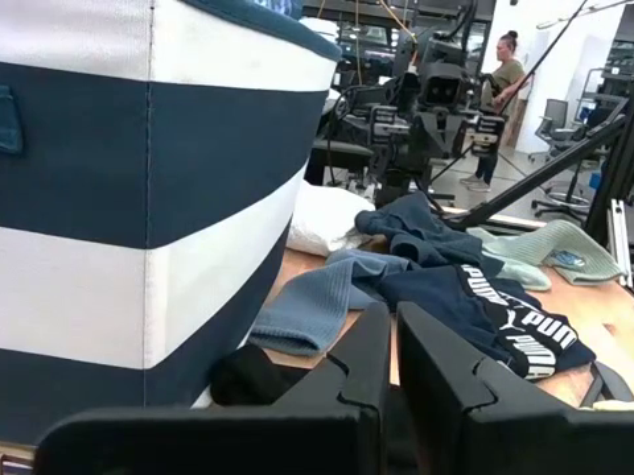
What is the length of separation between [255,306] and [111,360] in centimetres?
16.6

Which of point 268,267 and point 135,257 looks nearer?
point 135,257

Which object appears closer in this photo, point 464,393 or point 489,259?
point 464,393

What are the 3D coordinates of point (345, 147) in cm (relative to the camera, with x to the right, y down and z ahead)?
(7.3, -22.7, 107.9)

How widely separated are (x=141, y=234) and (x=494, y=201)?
0.687 m

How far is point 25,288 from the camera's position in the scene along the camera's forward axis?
0.193m

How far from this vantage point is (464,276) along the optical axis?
1.650 feet

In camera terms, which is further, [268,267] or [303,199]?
[303,199]

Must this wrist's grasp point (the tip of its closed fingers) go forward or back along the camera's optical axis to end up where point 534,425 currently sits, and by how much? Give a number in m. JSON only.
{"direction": "back", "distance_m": 0.069}

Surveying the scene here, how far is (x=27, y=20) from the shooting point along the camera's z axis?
0.471 feet

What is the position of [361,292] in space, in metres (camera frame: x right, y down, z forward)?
(0.050, 0.061, 0.473)

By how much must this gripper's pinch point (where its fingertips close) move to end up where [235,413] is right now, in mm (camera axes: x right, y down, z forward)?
(-25, -5, -72)

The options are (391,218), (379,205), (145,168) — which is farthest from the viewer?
(379,205)

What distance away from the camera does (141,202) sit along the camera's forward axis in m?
0.170

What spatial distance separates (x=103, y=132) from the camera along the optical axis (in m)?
0.158

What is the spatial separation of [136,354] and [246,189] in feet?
0.328

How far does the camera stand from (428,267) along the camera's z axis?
0.541 meters

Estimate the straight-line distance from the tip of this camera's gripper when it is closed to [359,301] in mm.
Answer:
361

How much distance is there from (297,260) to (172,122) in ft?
1.350

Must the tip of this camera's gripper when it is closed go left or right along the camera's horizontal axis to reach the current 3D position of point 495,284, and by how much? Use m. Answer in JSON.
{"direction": "right", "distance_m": 0.205}

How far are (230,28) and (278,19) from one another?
0.037 meters

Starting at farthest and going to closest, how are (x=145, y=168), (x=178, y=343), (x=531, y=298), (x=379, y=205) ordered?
(x=379, y=205), (x=531, y=298), (x=178, y=343), (x=145, y=168)

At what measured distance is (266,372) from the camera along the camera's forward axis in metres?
0.297

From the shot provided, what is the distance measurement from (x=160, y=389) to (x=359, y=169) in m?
0.916

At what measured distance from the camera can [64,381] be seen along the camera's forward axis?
21.4 centimetres

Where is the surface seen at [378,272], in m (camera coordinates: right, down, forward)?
(0.071, 0.040, 0.488)

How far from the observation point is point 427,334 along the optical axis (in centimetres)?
8.3
